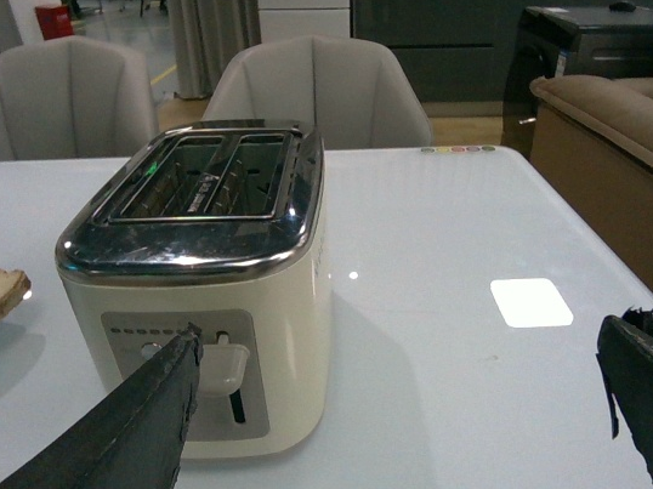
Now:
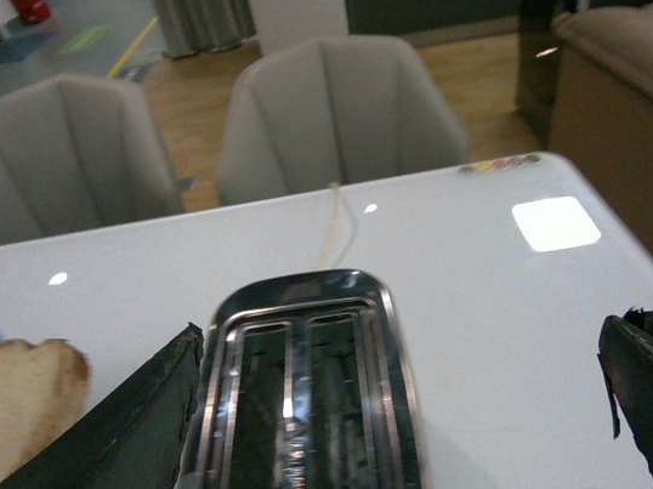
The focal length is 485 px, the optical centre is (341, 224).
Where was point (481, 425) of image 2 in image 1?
[398, 308]
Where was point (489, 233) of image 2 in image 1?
[437, 188]
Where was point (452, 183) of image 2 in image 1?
[410, 157]
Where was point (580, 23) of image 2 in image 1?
[554, 85]
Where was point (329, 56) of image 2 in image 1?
[318, 50]
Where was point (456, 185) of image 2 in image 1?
[415, 158]
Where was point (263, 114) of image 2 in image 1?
[250, 91]
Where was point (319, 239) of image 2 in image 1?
hidden
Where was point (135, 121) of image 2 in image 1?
[131, 80]
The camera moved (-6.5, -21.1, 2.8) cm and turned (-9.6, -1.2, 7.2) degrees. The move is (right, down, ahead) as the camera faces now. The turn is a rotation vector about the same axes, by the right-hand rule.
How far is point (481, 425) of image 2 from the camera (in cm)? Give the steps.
Match in image 1: (398, 308)
Lens distortion: small
With the camera's turn undone = (398, 308) rotated by (9.6, 1.2, -7.2) degrees = (412, 218)
Parallax in y = 218 - 425 = -207 px
Pixels from centre = 218 - 224 = -6 px
Depth = (focal length · move down - pixels from centre · move ahead) / parallax = (485 · (-21.1) - (-6) · 2.8) / (-207) = (-10233.5 - (-16.8)) / (-207) = -10216.7 / (-207) = 49.4 cm
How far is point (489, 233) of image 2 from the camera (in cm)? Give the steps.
Match in image 1: (437, 188)
Lens distortion: small
With the camera's turn undone = (437, 188) rotated by (9.6, 1.2, -7.2) degrees = (440, 91)
Parallax in y = 91 - 233 = -142 px
Pixels from centre = 91 - 224 = -133 px
Depth = (focal length · move down - pixels from centre · move ahead) / parallax = (485 · (-21.1) - (-133) · 2.8) / (-142) = (-10233.5 - (-372.4)) / (-142) = -9861.1 / (-142) = 69.4 cm
